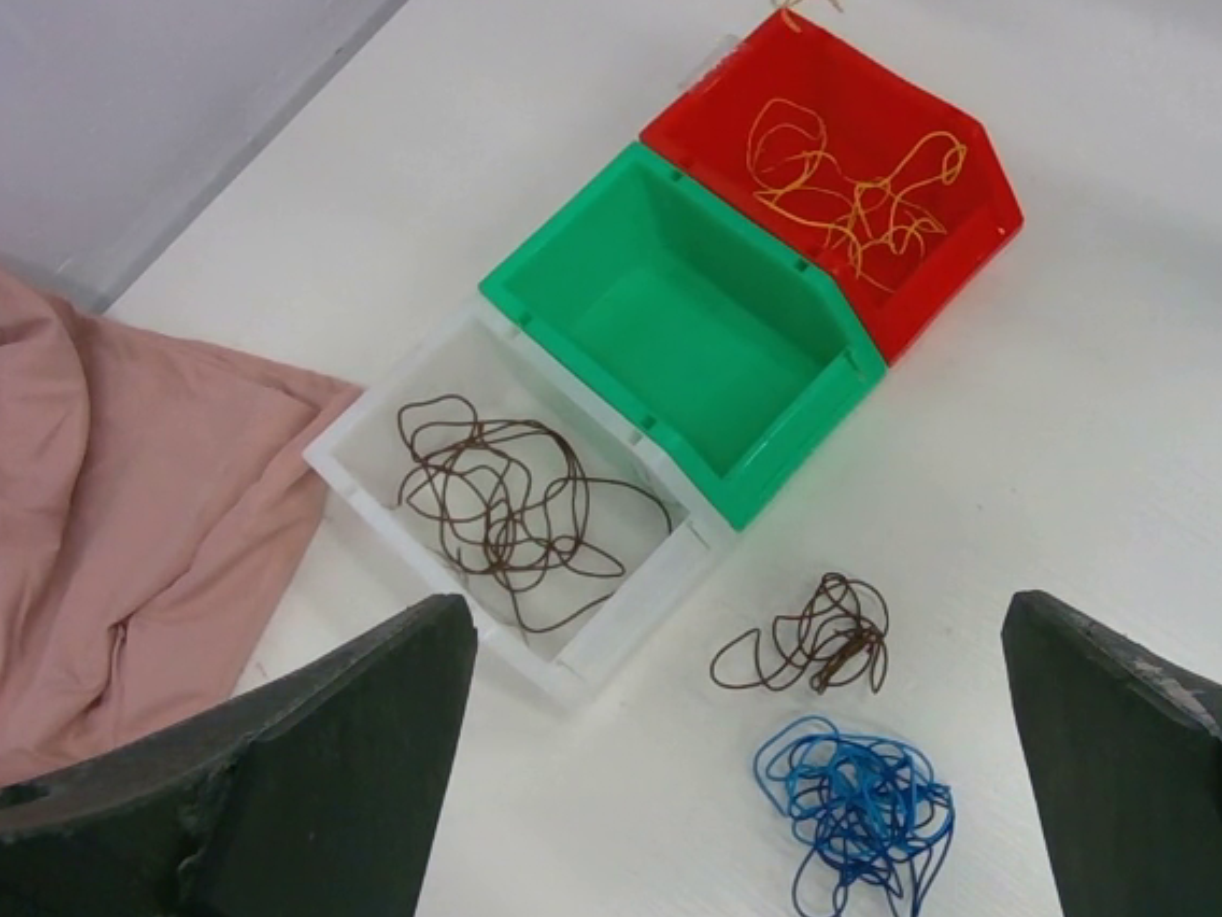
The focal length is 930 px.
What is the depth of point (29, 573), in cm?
50.0
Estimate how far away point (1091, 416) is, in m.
0.509
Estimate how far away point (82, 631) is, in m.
0.487
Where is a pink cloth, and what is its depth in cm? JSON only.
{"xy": [72, 519], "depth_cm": 53.1}
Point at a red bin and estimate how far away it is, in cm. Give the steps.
Pixel: (837, 153)
Edges: (728, 59), (972, 277)
Apparent span = √((972 - 728)² + (277 - 59)²) = 327 px
Actual span ≈ 18.3 cm
Depth = focal length · actual span / apparent span = 930 · 18.3 / 327 = 52.0 cm
